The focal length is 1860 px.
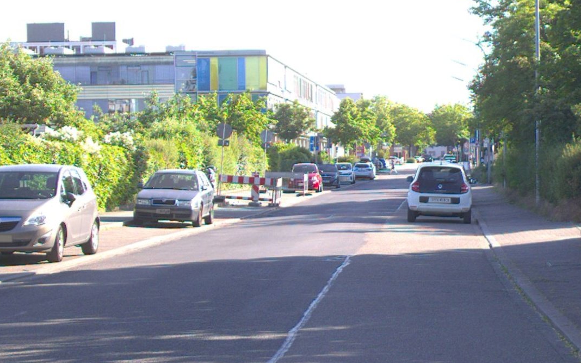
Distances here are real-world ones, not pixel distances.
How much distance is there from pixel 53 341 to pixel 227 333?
146cm

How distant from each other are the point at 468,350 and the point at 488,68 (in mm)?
50420

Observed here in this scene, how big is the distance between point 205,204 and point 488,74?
19.4m

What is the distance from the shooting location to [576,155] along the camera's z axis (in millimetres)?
44856

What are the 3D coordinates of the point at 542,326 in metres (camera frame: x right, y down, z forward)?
(2.20, 1.27, 16.28)

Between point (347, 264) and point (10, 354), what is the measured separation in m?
11.4

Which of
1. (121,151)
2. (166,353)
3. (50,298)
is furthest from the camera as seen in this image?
(121,151)

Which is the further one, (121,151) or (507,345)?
(121,151)

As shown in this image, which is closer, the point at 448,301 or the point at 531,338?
the point at 531,338

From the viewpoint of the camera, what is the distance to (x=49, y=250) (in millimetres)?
30295

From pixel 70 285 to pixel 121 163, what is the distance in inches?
1238

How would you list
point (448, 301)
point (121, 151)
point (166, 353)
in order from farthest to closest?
point (121, 151) > point (448, 301) > point (166, 353)

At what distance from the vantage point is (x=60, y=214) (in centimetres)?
3022

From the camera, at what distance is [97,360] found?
13.9 meters

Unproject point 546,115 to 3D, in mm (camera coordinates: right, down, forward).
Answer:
(8473, -2182, 61491)

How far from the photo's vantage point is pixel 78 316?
18.0m

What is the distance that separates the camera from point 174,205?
4770 cm

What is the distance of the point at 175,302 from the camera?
19211 millimetres

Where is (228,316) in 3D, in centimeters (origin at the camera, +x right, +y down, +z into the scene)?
(-59, 127, 1762)

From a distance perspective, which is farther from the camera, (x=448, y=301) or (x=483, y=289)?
(x=483, y=289)

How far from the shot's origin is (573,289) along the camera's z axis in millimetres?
20157

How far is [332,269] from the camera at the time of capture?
24.5 m

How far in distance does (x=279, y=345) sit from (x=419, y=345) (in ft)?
3.66
